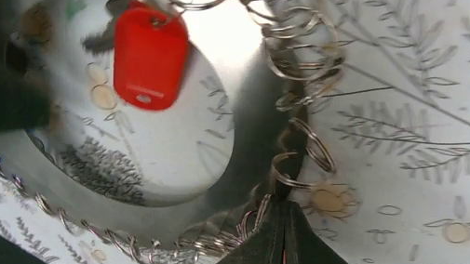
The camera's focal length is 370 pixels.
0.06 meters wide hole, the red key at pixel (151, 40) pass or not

Yes

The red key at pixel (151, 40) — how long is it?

0.037 meters

